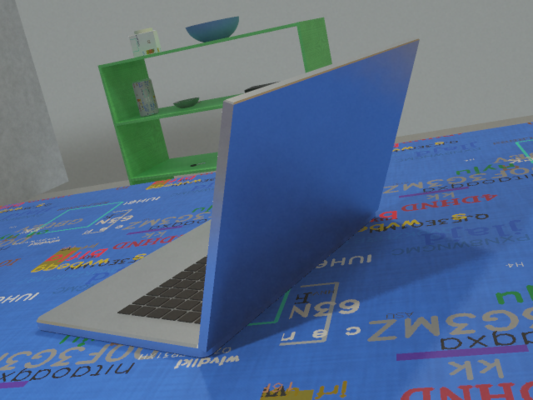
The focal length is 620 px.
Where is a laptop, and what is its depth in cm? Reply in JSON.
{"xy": [264, 209], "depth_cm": 46.8}
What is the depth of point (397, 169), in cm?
91.1
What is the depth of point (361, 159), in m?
0.610
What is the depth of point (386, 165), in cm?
68.9
